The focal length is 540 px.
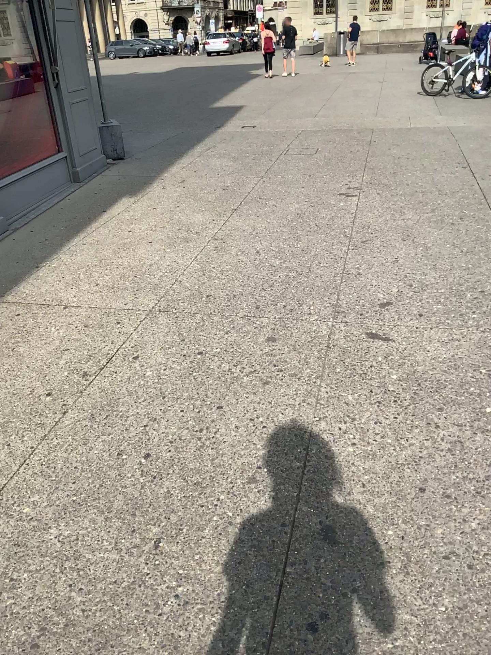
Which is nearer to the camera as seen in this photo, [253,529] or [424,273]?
[253,529]

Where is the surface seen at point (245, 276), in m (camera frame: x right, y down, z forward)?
(0.01, -0.31, 3.78)

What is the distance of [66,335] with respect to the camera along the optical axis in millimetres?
3186

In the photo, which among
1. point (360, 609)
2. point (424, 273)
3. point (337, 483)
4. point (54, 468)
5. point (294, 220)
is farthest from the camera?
point (294, 220)

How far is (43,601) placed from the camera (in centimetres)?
167

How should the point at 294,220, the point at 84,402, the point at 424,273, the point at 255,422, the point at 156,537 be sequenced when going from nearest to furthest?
1. the point at 156,537
2. the point at 255,422
3. the point at 84,402
4. the point at 424,273
5. the point at 294,220

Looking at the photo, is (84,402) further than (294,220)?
No

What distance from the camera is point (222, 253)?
165 inches

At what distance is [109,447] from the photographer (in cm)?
227

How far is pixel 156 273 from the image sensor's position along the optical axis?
3906mm

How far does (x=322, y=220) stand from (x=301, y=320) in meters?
1.80

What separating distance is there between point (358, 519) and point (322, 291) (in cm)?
184

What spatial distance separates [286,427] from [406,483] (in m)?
0.55

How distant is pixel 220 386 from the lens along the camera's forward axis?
8.60ft

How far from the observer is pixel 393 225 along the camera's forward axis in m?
4.48

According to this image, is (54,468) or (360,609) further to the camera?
(54,468)

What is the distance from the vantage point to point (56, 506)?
6.55ft

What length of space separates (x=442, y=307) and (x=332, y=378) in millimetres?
999

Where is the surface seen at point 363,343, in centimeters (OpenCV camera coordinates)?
(63, 12, 288)

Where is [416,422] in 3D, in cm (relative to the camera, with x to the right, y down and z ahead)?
(73, 43, 229)

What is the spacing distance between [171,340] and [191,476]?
3.54 feet

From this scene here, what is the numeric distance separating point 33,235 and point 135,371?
265cm

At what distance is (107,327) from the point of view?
3.23 metres
